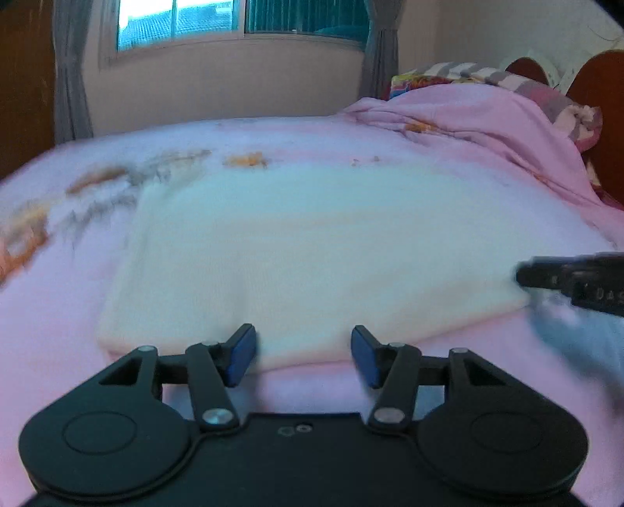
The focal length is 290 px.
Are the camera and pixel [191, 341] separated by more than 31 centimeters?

No.

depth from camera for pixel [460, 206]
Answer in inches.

11.6 inches.

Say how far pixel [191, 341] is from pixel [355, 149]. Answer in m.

0.471 meters.

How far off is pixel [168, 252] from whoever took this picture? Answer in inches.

7.6 inches.

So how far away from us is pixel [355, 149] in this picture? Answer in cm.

50.1 centimeters.

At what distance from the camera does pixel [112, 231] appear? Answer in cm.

23.4 centimeters.

